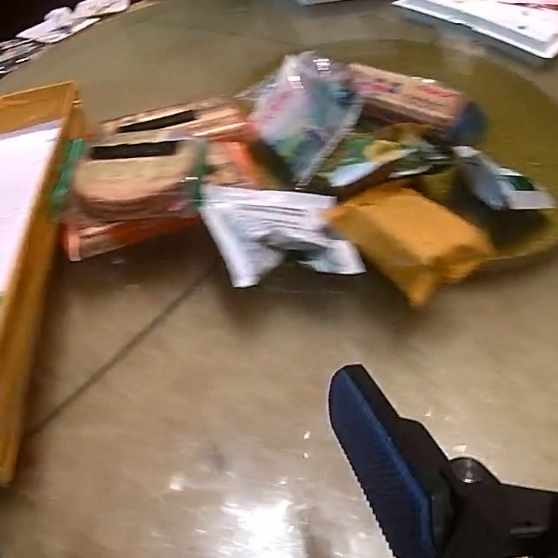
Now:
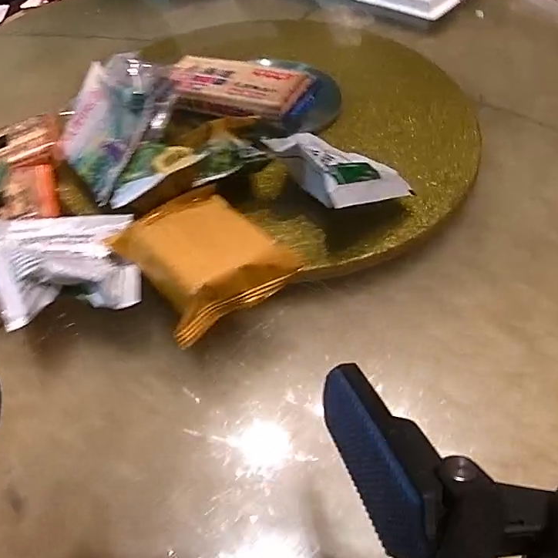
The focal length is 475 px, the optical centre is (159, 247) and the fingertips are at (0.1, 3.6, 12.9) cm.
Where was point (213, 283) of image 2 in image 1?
[440, 256]
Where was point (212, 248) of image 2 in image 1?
[434, 228]
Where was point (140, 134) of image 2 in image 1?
[349, 126]
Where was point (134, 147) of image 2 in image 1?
[341, 136]
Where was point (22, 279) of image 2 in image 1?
[251, 240]
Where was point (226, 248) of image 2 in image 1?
[445, 229]
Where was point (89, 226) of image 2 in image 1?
[298, 201]
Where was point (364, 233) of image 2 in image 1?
[517, 236]
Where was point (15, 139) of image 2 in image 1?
[203, 114]
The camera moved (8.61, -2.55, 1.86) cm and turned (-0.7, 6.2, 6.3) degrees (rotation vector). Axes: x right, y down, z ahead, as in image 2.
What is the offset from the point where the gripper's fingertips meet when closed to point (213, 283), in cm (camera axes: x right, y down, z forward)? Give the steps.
Match in image 1: (440, 256)
Lens distortion: too large to triangulate
Depth by eye ~ 18.7 cm
Right of the camera = (x - centre x) * depth / focal length = (213 - 159) * 18.7 / 475 = 2.1 cm
Down from the camera = (y - centre y) * depth / focal length = (283 - 247) * 18.7 / 475 = 1.4 cm
Offset = (right, down, depth) - fingertips = (2.1, 1.4, 18.7) - (0.1, 3.6, 12.9) = (2.0, -2.2, 5.8) cm
Between the fingers? no
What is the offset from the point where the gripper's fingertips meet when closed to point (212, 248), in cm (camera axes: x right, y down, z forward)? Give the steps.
Match in image 1: (434, 228)
Lens distortion: too large to triangulate
Depth by eye ~ 20.2 cm
Right of the camera = (x - centre x) * depth / focal length = (212 - 159) * 20.2 / 475 = 2.3 cm
Down from the camera = (y - centre y) * depth / focal length = (248 - 247) * 20.2 / 475 = 0.0 cm
Offset = (right, down, depth) - fingertips = (2.3, 0.0, 20.2) - (0.1, 3.6, 12.9) = (2.2, -3.6, 7.3) cm
Between the fingers? no
